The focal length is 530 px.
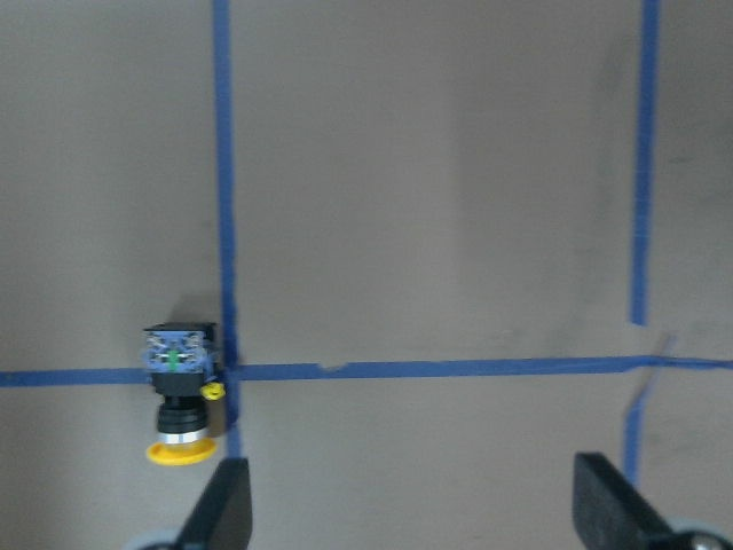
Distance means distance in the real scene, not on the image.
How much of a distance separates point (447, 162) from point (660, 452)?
21.7 cm

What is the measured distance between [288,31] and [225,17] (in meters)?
0.04

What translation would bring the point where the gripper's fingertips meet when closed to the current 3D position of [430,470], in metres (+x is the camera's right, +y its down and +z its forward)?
(0.026, 0.061, 0.167)

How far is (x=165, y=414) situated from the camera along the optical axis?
29.8cm

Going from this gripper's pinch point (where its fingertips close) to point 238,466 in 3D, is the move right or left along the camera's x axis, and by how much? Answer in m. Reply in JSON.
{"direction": "left", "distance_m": 0.046}

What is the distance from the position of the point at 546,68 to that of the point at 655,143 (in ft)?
0.25

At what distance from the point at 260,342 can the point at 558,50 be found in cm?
24.4

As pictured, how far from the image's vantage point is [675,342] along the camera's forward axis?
0.32 m

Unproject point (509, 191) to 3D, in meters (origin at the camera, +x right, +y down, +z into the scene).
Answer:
(0.083, -0.050, 0.312)

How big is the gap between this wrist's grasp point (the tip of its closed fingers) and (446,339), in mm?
165

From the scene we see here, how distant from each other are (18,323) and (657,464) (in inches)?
15.84

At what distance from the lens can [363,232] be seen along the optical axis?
1.041 ft

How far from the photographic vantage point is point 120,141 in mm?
318

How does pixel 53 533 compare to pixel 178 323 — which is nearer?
pixel 178 323

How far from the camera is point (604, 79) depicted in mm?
305

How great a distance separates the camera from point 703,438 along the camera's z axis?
320 millimetres

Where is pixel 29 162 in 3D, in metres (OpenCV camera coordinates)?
(-0.206, -0.070, 0.321)

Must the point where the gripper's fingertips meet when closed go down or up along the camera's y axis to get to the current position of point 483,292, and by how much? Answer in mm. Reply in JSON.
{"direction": "up", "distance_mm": 48}

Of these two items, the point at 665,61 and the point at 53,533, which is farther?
the point at 53,533

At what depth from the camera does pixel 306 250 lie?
12.57 inches

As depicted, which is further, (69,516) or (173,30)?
(69,516)

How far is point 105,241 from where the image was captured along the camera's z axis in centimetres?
32.3

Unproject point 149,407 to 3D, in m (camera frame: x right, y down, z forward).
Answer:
(-0.136, 0.081, 0.330)

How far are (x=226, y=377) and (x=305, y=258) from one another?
8.8 centimetres

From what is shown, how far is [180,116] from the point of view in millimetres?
316
